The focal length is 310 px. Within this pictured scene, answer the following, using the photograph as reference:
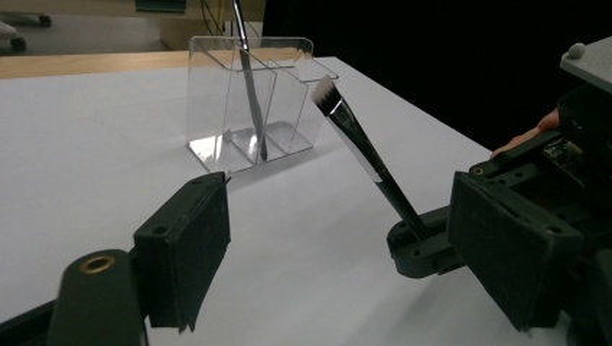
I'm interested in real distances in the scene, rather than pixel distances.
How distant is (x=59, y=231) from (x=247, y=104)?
150 mm

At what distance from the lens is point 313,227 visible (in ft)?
0.853

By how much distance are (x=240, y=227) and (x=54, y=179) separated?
0.140 metres

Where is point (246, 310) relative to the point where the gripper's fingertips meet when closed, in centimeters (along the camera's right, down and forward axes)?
(-4.7, 7.9, 7.9)

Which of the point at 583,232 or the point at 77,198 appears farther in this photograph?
the point at 77,198

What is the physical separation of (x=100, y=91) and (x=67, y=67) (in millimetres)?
96

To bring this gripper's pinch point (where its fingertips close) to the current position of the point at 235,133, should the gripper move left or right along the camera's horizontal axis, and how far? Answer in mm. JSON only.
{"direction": "left", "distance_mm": 66}

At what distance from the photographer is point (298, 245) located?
0.241m

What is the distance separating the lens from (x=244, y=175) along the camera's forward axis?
28.6 centimetres

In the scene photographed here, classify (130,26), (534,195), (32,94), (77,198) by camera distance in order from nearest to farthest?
(534,195), (77,198), (32,94), (130,26)

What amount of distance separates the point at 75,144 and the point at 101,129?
0.098 ft

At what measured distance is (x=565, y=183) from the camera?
16.1 centimetres

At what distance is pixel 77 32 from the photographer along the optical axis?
1.659 metres

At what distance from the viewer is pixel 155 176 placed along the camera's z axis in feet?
0.838

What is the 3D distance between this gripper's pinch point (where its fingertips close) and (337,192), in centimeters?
19.3

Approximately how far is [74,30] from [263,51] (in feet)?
6.346

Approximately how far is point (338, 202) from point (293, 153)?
0.245 ft

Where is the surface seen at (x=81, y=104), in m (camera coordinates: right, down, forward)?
(-0.217, -0.065, 0.300)

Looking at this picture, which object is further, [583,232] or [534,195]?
[534,195]

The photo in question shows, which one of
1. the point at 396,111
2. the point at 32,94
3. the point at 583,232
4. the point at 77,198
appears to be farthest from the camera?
the point at 396,111

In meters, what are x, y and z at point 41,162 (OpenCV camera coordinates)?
(-0.200, -0.007, 0.235)

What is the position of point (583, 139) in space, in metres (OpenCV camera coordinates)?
(0.136, -0.016, 0.152)

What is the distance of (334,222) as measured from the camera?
0.270 m

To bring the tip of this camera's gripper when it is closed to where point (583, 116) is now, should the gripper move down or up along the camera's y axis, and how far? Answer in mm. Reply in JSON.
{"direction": "up", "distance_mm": 32}

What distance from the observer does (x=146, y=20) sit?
2060mm

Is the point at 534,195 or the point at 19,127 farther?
the point at 19,127

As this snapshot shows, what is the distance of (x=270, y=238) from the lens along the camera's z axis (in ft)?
0.784
